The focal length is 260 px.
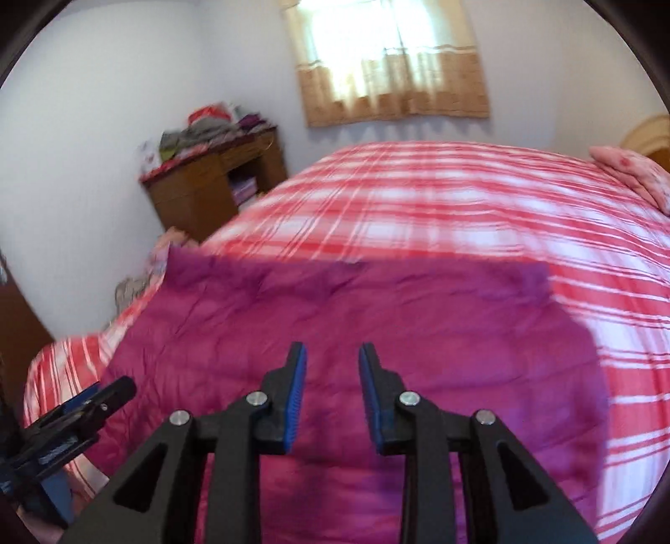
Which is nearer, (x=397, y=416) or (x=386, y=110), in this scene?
(x=397, y=416)

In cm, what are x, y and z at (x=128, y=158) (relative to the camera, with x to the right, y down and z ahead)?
(-144.4, -92.8, 128.3)

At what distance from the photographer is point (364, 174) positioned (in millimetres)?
688

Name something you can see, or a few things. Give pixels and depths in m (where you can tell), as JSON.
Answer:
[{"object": "pink pillow", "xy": [632, 172]}, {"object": "cloth", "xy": [356, 318]}, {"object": "bed", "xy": [482, 201], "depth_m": 0.432}]

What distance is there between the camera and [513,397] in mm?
116

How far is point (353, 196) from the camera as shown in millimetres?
553

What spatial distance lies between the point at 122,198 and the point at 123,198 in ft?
0.038

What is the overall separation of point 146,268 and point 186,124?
4.296 ft

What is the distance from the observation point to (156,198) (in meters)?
1.519

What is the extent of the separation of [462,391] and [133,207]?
2062 millimetres

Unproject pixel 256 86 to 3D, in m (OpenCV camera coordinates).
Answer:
(-0.656, -1.877, 1.821)

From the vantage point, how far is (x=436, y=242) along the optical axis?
1.141ft

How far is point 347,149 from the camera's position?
1124 millimetres

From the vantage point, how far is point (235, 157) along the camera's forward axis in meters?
1.661

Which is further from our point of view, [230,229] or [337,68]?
[337,68]

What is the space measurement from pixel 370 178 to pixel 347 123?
163.7 centimetres

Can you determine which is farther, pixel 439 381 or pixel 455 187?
pixel 455 187

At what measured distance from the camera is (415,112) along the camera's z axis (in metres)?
1.549
